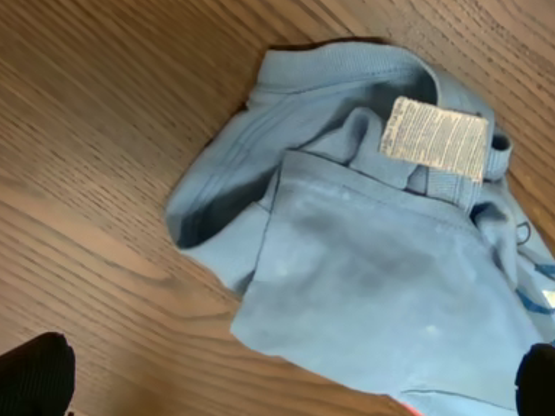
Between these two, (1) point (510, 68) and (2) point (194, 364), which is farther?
(2) point (194, 364)

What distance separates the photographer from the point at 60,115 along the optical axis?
0.727ft

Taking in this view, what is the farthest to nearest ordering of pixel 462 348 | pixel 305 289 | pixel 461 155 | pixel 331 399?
pixel 331 399 > pixel 462 348 > pixel 305 289 > pixel 461 155

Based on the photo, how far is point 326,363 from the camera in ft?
0.797

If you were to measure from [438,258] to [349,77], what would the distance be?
94 mm

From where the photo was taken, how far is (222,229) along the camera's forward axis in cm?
23.2

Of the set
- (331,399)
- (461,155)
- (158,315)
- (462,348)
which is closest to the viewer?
(461,155)

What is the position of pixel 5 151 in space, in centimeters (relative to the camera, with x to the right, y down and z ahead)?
(-13.0, -2.7, 22.9)

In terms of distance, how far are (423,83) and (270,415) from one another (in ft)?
0.747

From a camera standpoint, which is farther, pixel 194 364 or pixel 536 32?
pixel 194 364

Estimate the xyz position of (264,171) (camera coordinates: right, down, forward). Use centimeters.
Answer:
(-0.6, -1.7, 22.3)

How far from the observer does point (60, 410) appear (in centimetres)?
9.4

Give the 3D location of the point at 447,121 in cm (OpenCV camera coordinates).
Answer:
(7.2, -3.7, 19.6)

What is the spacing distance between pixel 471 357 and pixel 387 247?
8.6 cm

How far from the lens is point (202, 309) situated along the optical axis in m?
0.271

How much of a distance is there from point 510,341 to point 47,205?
24.7 cm

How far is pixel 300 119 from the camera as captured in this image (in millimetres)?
215

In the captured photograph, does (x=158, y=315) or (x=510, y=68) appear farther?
(x=158, y=315)

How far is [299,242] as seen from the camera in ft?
0.709

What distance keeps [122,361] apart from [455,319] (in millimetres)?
193

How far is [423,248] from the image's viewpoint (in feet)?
0.715

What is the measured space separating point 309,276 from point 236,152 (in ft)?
0.220

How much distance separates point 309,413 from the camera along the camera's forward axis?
0.310 m
